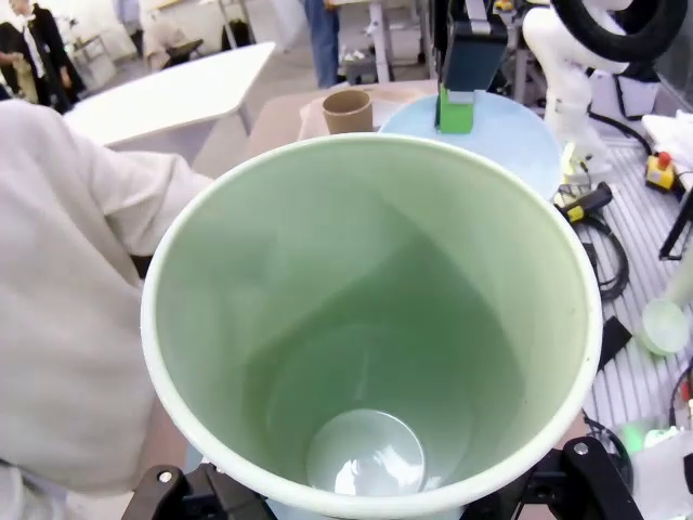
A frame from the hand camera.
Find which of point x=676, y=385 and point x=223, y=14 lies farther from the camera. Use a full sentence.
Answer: Comparing point x=223, y=14 and point x=676, y=385, the more distant object is point x=223, y=14.
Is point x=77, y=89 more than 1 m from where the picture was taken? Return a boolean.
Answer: true
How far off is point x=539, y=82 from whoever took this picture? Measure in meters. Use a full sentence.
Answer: Point x=539, y=82 has a depth from the camera of 2.60 m.
